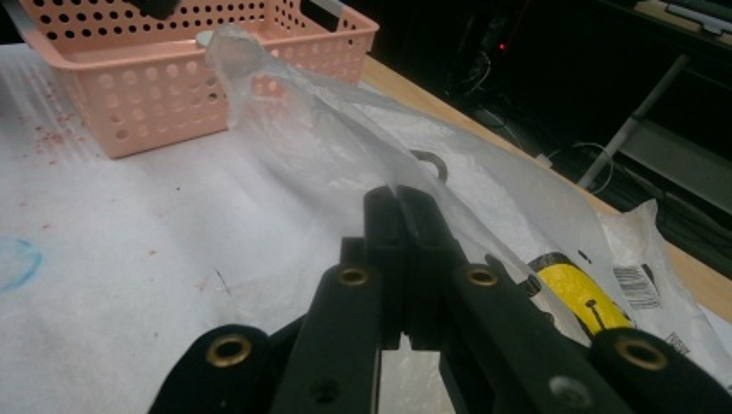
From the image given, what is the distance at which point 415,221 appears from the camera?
0.296 ft

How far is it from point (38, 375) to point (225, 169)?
0.180m

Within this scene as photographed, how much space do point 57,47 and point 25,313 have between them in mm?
315

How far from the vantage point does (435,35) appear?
1.456 m

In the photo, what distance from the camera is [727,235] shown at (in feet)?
5.072

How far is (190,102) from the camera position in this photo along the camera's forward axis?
1.008 ft

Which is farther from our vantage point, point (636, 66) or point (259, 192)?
point (636, 66)

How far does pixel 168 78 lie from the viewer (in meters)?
0.281

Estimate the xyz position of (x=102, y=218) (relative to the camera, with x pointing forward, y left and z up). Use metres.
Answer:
(0.259, 0.183, -0.008)

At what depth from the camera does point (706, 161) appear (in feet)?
4.158

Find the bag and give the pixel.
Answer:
(346, 147)

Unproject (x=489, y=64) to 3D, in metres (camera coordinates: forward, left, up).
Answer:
(1.761, -0.584, 0.669)

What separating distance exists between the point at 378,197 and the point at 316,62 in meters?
0.300

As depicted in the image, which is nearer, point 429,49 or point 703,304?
point 703,304

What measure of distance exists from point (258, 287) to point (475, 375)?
0.200 metres

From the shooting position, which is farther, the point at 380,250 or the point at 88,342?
the point at 88,342

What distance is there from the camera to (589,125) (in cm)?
149.6

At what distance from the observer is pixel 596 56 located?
142.7 centimetres
